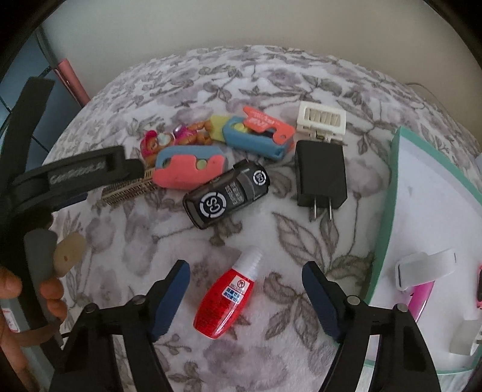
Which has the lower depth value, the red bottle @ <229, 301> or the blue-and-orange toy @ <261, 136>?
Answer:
The red bottle.
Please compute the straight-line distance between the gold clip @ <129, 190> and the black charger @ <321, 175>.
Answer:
18.6 cm.
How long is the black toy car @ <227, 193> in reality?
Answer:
7.1 cm.
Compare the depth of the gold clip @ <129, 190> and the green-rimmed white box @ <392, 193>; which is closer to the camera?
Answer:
The green-rimmed white box.
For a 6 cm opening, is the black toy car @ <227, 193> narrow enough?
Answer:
Yes.
